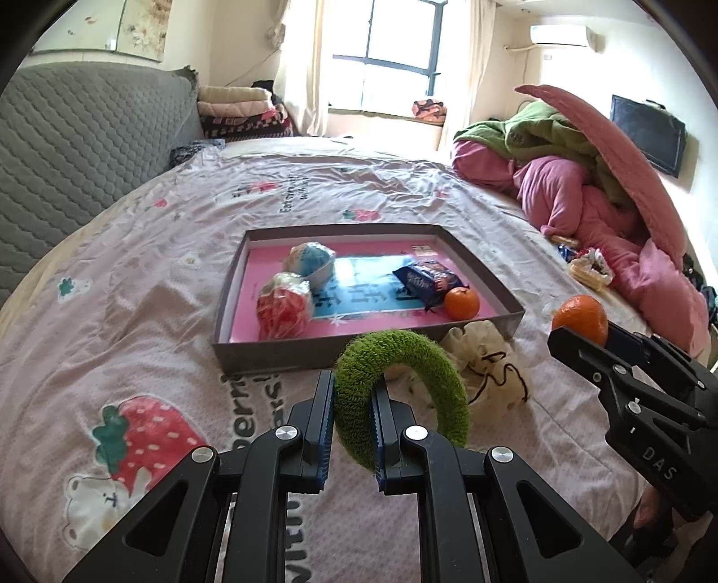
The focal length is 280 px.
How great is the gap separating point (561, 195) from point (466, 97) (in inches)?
101.87

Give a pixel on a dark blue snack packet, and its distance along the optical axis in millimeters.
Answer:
[426, 280], 291 millimeters

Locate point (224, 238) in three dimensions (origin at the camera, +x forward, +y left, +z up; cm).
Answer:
(38.3, 20.0, 10.6)

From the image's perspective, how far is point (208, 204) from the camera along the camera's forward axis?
1.590 ft

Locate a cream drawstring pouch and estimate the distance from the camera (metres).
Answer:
[488, 372], 0.183 metres

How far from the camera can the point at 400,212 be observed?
0.539 m

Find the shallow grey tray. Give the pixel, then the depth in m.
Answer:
(273,354), 0.210 m

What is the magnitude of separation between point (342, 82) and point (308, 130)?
46.95 inches

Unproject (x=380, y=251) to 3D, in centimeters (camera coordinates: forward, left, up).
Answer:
(39.0, -3.6, 8.1)

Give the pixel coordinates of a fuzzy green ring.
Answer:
[401,390]

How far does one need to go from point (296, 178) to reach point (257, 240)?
0.357 metres

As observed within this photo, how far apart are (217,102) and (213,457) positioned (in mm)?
2017

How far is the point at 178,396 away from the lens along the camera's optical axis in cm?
17.9

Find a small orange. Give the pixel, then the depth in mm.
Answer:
[461,302], 267 mm

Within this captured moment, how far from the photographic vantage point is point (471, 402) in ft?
0.564

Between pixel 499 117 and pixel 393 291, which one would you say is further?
pixel 499 117

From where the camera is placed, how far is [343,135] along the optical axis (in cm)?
240.0

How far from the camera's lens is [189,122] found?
3.618 ft

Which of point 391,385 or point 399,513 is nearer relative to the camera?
point 399,513

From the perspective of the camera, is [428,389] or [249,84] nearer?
[428,389]

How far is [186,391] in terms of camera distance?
18.7cm

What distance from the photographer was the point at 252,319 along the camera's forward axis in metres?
0.264
